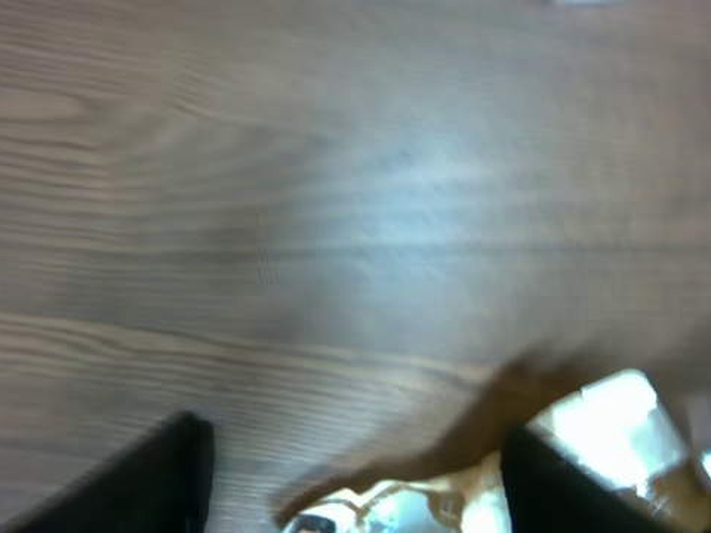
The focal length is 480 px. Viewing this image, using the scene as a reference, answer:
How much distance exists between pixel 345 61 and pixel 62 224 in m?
0.18

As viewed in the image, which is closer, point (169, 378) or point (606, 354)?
point (169, 378)

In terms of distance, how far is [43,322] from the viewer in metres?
0.27

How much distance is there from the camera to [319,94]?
0.28 meters

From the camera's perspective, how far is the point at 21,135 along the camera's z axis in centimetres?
26.0

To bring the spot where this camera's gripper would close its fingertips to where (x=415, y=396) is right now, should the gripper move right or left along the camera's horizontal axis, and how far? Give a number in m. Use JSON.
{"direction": "right", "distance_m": 0.038}

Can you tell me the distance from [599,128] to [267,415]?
26.4 centimetres

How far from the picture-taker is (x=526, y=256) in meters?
0.29

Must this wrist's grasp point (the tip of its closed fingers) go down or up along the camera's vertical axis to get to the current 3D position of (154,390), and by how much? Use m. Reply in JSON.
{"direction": "down", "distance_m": 0.037}

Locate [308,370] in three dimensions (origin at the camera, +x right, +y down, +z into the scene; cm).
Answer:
(-2.8, 6.1, 28.3)

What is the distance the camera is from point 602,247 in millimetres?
296

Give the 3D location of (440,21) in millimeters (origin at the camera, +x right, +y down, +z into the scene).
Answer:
(49, -142, 279)

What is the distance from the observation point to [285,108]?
0.896 ft

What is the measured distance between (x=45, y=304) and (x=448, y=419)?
243 mm

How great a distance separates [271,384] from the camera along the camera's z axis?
0.28 m

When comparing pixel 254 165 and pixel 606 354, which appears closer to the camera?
pixel 254 165

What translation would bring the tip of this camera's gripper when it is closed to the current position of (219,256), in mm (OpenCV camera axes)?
(-76, -39, 180)

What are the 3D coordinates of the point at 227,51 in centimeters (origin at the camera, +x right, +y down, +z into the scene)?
(-7.2, -12.1, 26.8)

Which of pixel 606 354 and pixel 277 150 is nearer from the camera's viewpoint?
pixel 277 150

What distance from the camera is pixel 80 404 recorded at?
0.892ft

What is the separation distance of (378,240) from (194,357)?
12.6 cm

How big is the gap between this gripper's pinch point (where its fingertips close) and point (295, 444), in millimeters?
206

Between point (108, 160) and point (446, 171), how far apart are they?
0.629 ft

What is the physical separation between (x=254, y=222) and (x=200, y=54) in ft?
0.32

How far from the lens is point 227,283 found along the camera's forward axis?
0.28m
